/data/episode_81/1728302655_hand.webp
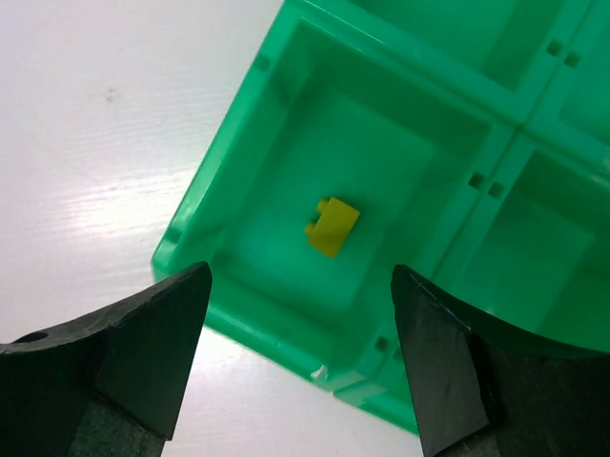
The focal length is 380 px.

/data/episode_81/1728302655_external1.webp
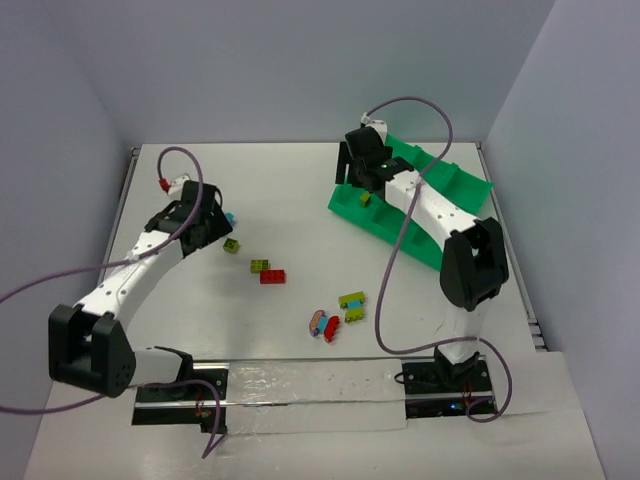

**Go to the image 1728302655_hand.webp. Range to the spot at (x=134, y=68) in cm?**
Approx. 24.1 centimeters.

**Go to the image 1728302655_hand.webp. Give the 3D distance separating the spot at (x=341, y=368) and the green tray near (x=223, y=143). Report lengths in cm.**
Approx. 12.9 centimeters.

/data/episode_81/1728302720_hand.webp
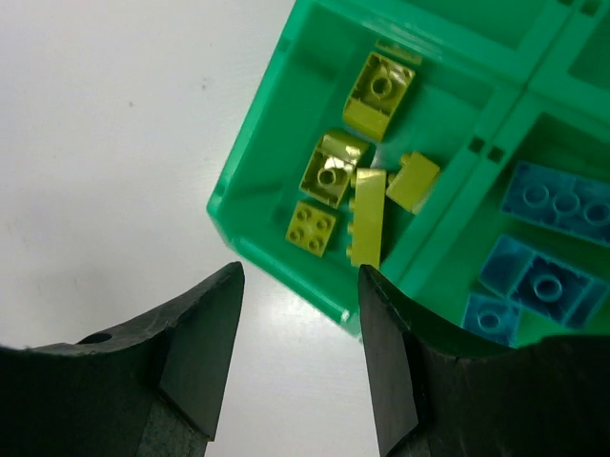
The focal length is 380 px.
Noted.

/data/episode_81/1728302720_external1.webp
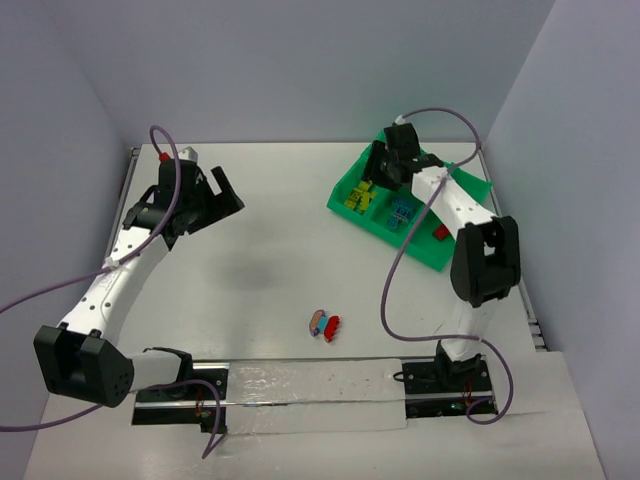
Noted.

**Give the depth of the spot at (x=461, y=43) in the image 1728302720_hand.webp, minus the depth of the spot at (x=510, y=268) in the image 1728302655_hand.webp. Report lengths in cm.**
-8.8 centimeters.

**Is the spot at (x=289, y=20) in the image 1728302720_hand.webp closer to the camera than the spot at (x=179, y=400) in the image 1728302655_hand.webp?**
No.

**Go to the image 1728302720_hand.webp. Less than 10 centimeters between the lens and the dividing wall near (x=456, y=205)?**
No.

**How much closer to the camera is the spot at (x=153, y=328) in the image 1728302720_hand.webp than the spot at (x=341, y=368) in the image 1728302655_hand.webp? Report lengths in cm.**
11.5 centimeters.

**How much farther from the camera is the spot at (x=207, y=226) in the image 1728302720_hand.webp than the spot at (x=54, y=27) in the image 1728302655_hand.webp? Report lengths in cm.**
8.6 centimeters.

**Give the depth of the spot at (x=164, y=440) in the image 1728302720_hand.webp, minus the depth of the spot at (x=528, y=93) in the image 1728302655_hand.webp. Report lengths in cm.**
-8.2 centimeters.

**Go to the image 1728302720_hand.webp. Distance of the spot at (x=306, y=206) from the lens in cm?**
Approx. 26.6 centimeters.

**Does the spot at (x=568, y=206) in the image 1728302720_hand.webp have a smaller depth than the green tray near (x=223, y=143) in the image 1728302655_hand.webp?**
No.

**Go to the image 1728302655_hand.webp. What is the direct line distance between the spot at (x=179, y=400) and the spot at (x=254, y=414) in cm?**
Approx. 16.3 centimeters.

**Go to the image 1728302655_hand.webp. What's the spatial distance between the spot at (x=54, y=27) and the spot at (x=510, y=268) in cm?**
Approx. 33.8 centimeters.

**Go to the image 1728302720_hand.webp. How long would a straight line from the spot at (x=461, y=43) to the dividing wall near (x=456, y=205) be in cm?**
Approx. 7.1 centimeters.

